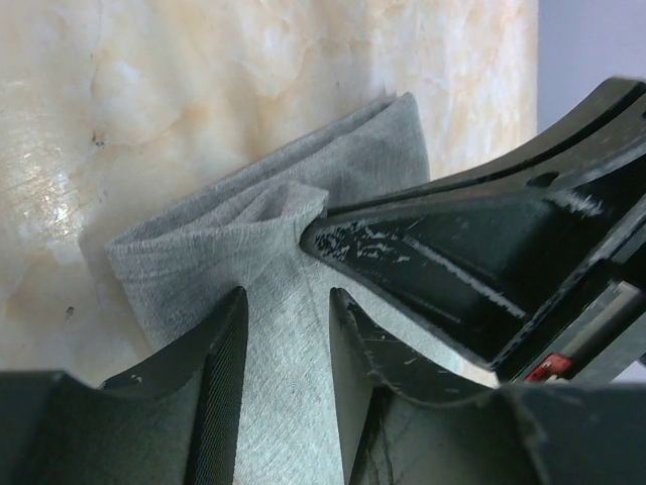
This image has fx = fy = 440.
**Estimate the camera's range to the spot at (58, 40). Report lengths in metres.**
Roughly 0.103 m.

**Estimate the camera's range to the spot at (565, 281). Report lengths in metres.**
Roughly 0.141 m.

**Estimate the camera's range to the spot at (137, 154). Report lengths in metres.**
Roughly 0.123 m.

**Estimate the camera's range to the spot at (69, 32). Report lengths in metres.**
Roughly 0.104 m.

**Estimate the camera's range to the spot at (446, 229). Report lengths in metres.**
Roughly 0.150 m.

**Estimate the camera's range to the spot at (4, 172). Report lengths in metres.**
Roughly 0.097 m.

